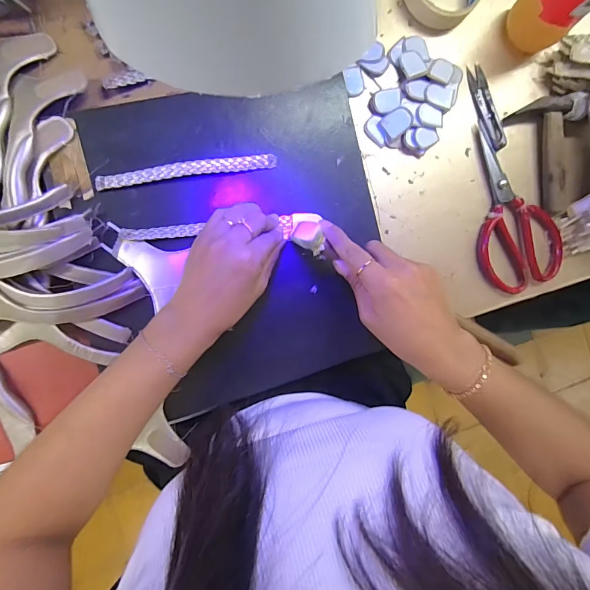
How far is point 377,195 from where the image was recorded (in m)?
0.416

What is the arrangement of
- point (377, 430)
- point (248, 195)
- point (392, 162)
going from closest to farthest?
point (377, 430) < point (248, 195) < point (392, 162)

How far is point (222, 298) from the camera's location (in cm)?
31.1

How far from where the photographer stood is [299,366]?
0.410 m

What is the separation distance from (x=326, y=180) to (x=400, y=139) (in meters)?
0.105

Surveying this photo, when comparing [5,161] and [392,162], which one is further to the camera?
[392,162]

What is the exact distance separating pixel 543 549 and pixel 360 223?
27.9 centimetres

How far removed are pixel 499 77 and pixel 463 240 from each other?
0.665 feet

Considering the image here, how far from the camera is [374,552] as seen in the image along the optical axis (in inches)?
7.91

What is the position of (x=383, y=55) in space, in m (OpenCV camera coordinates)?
(0.098, -0.265, 0.397)

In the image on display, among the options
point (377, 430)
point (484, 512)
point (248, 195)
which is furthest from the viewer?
point (248, 195)

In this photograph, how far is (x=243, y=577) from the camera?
19.1 centimetres

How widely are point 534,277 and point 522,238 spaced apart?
1.88 inches

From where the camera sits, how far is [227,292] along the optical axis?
0.310 m

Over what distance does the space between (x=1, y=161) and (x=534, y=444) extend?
0.534 m

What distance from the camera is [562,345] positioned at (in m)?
1.297

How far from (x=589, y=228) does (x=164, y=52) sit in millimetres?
491

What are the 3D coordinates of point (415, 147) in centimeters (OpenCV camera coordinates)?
(13.4, -16.5, 40.8)

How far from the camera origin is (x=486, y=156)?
426 mm

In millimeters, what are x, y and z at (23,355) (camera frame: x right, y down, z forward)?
(-273, 59, 389)

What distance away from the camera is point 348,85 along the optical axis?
1.304ft

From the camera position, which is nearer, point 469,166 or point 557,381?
point 469,166

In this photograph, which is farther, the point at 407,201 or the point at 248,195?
the point at 407,201
